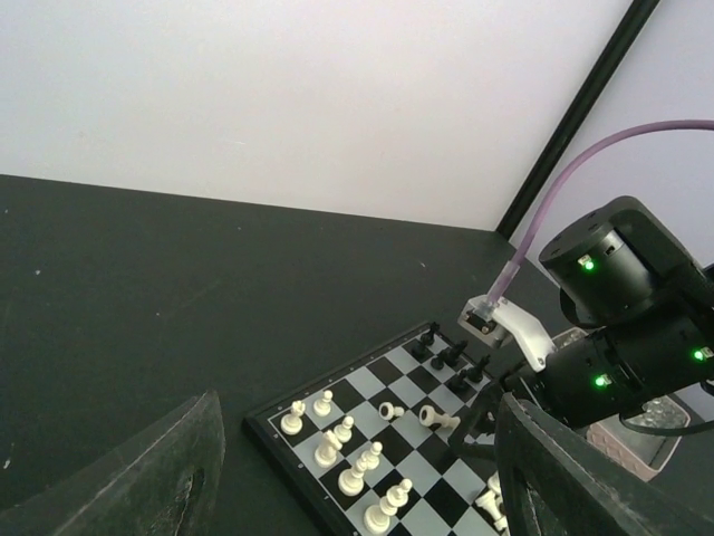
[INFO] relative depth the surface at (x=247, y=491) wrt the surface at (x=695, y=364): 6.4 centimetres
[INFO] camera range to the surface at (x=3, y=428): 30.3 centimetres
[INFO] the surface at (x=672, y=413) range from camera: 55.0 centimetres
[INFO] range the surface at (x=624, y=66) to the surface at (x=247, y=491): 93.4 centimetres
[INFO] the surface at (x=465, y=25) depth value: 67.9 centimetres
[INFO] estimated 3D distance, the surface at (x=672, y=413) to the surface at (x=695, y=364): 36.9 centimetres
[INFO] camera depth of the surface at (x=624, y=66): 81.0 centimetres
